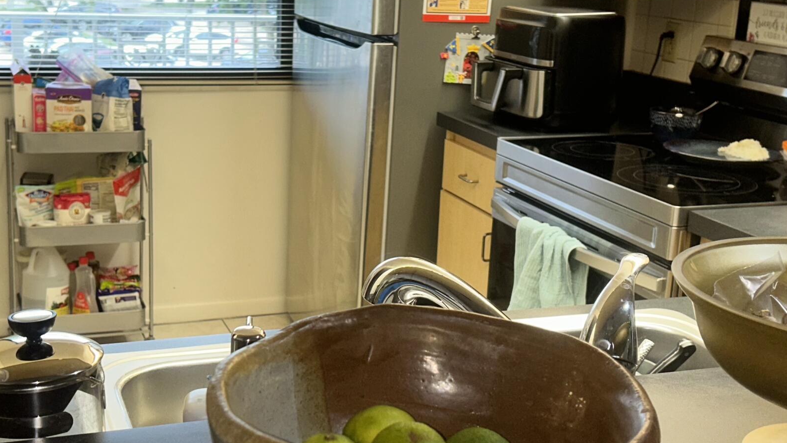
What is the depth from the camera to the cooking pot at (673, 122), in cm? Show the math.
Edges: (650, 121), (702, 118)
Real size parallel to the image plane ≈ 14.0 cm
Apparent size = √((702 − 650)² + (121 − 118)²) = 52 px
Focal length ≈ 1120 px
Depth = focal length × real size ÷ apparent size = 1120 × 14.0 ÷ 52 = 301.5 cm
